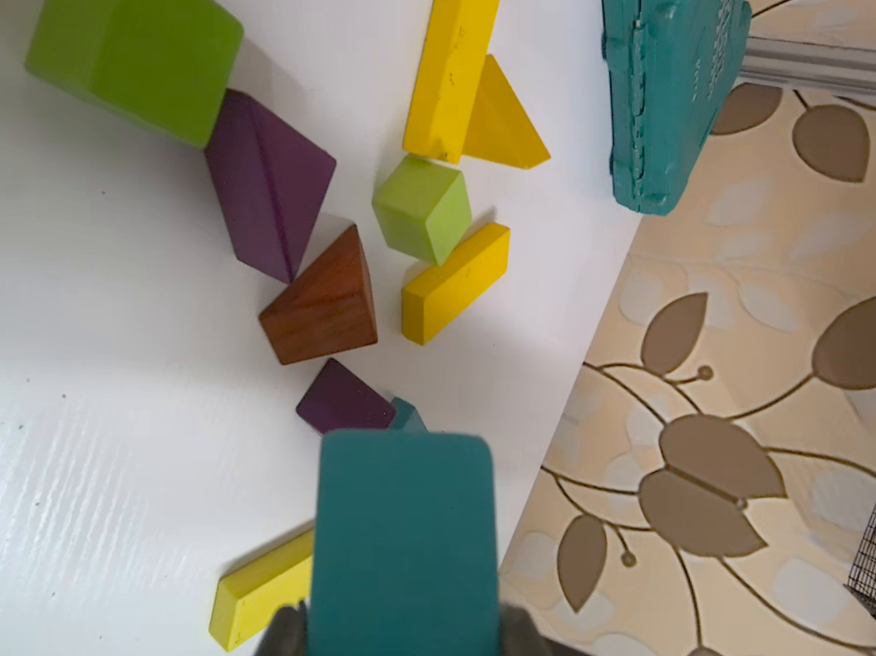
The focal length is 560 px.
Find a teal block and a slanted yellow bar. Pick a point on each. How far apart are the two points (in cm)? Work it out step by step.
Teal block: pixel (401, 633), depth: about 8.1 cm
Slanted yellow bar: pixel (445, 287), depth: about 29.5 cm
Offset in the image plane: about 6.3 cm
Depth offset = 29.5 - 8.1 = 21.4 cm
Total distance = sqrt(offset in the image plane^2 + depth offset^2) = sqrt(6.3^2 + 21.4^2) = 22.3 cm
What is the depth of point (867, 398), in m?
0.587
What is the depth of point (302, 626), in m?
0.087
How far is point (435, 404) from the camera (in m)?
0.365
